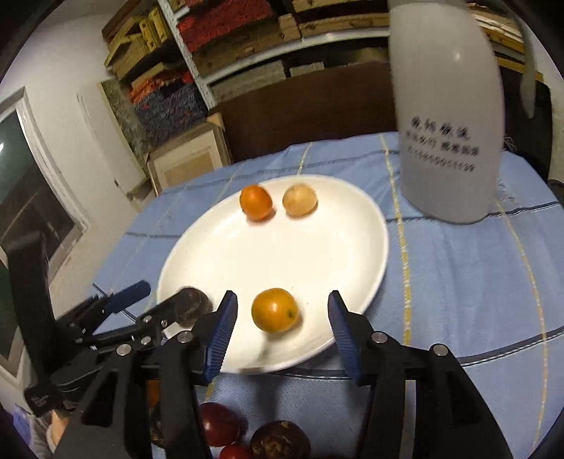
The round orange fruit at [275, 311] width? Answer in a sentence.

The physical width of the round orange fruit at [275, 311] comes out to 1.4in.

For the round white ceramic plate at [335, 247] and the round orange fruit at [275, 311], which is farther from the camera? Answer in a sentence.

In this photo, of the round white ceramic plate at [335, 247] and the round orange fruit at [275, 311], the more distant one is the round white ceramic plate.

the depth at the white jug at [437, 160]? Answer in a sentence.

Measured from the camera, the white jug at [437, 160] is 6.4in away.

